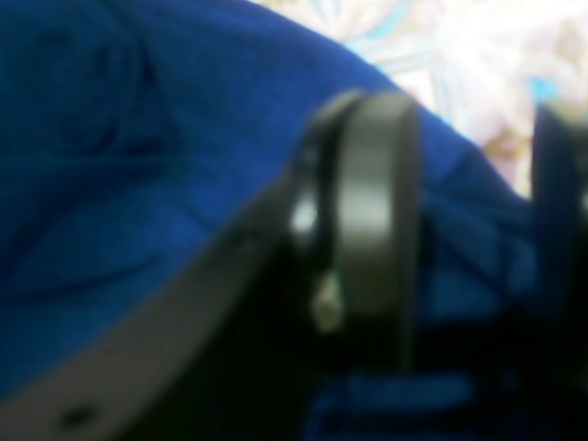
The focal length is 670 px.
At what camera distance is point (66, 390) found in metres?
0.07

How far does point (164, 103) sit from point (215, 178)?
28 millimetres

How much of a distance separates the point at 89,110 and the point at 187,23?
3.8 cm

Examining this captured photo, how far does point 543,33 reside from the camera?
0.23m

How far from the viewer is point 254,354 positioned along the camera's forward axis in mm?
84

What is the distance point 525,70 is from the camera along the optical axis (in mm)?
234

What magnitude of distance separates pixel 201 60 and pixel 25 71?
0.161 feet

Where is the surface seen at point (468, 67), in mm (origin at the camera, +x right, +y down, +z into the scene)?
(63, -56, 236)

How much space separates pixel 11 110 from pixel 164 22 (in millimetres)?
50

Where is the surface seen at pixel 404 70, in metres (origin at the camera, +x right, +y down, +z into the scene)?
(0.040, -0.054, 0.238)

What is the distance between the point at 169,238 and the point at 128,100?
1.71 inches

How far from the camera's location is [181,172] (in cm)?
21.5

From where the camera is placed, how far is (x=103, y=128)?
219 mm

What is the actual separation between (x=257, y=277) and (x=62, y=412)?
0.03 meters

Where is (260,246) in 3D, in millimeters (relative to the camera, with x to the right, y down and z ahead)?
(-4, 3, 88)

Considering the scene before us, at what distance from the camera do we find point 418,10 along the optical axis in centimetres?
23.7

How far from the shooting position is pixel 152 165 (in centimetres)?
21.6

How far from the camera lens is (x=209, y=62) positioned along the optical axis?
0.700 feet
